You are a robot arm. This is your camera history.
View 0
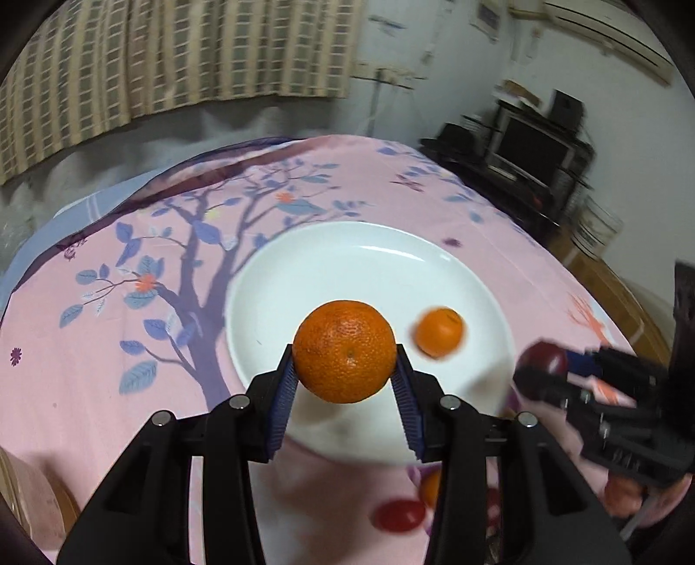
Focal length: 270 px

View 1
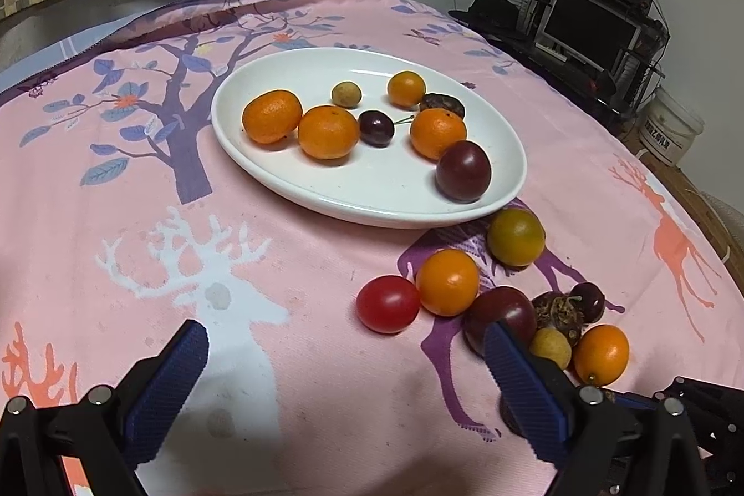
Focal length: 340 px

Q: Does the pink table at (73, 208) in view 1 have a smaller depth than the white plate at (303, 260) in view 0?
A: Yes
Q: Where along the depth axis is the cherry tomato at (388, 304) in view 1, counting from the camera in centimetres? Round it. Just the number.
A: 16
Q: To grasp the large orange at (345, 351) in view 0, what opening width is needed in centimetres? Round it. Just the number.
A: 4
